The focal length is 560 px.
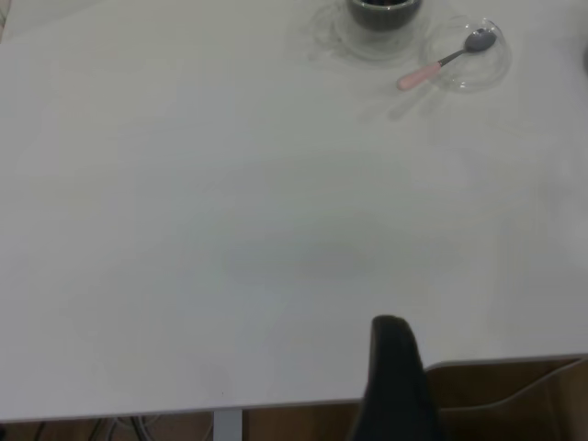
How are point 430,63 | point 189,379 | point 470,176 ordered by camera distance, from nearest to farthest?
point 189,379 < point 470,176 < point 430,63

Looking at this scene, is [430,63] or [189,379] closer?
[189,379]

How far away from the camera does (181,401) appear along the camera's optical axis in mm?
458

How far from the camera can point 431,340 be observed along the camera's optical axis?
1.522ft

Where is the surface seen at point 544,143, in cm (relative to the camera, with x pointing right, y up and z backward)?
(22.8, 7.8, -53.1)

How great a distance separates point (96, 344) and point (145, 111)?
0.24 m

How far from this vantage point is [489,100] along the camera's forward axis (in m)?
0.56

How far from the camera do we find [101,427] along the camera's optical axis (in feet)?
4.12

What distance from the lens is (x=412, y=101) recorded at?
565mm

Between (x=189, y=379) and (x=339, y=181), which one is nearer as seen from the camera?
(x=189, y=379)

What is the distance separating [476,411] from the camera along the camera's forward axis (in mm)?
1150

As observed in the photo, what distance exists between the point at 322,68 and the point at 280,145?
103 mm

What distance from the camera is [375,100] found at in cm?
57.0

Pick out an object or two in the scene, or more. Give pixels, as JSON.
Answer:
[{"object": "coffee cup", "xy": [383, 8]}]

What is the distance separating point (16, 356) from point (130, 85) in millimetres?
292

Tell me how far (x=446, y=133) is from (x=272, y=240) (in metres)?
0.20

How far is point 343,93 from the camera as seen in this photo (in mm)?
577

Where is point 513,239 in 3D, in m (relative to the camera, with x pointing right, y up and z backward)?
(0.186, -0.011, -0.495)
